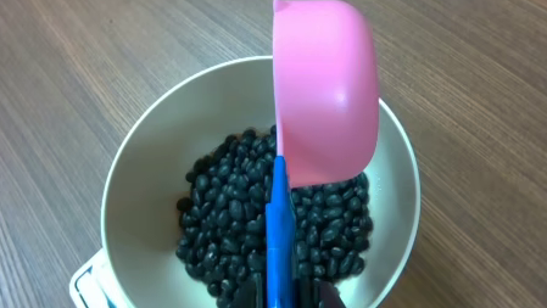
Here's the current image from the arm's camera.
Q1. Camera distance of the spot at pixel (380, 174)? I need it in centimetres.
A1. 23.2 centimetres

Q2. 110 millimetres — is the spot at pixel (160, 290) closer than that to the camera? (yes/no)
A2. no

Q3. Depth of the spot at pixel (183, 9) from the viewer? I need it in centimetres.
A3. 42.3 centimetres

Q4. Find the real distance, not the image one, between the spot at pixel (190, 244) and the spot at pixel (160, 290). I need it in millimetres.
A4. 42 millimetres

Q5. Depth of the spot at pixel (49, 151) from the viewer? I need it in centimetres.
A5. 37.1 centimetres

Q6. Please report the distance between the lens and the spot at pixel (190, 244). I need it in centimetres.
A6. 25.5 centimetres

